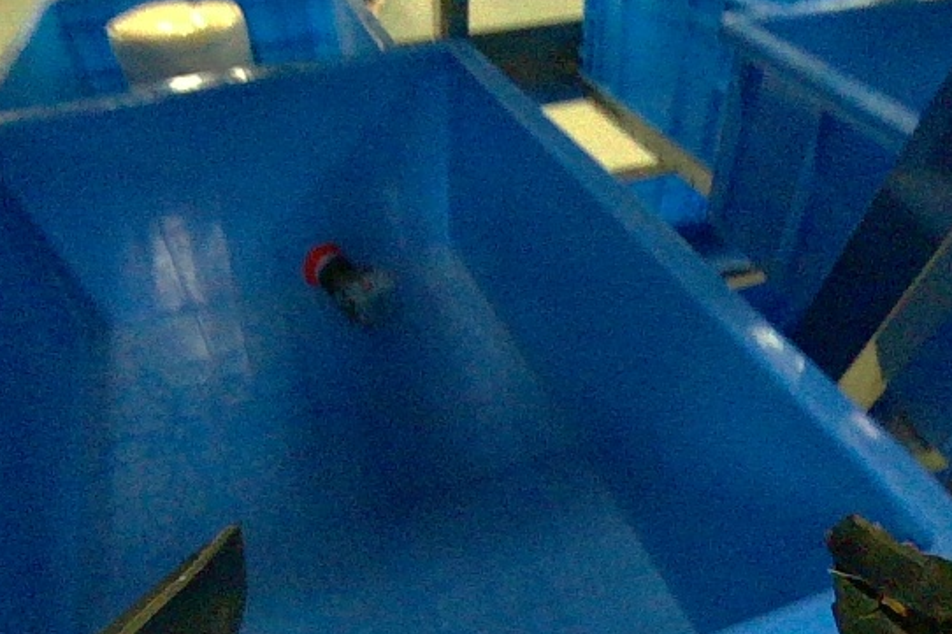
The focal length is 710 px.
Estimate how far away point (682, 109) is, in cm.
75.9
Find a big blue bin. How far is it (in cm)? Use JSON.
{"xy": [822, 111], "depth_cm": 47.1}
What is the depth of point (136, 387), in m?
0.52
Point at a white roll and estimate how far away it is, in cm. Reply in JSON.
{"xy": [165, 39], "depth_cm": 73.2}
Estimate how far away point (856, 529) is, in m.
0.10
